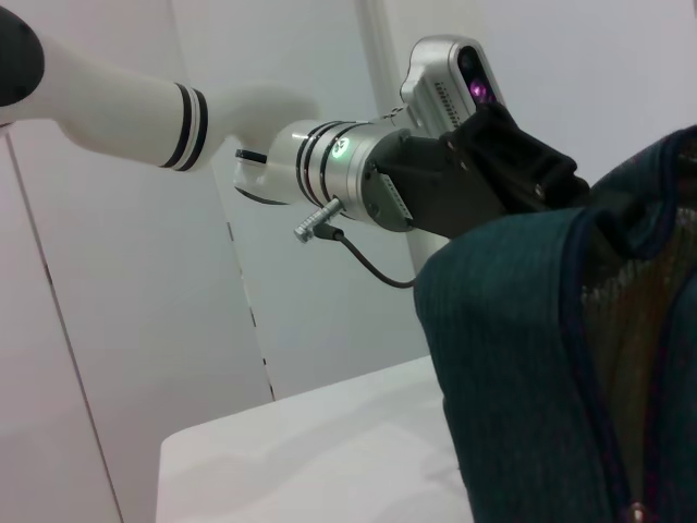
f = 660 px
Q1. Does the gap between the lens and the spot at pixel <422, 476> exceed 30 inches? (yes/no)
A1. No

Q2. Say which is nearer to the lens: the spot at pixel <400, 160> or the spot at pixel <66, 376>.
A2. spot at pixel <400, 160>

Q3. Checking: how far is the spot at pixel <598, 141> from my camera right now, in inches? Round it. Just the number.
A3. 29

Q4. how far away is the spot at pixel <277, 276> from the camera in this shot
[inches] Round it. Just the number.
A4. 56

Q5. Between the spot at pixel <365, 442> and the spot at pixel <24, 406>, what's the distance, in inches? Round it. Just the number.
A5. 41

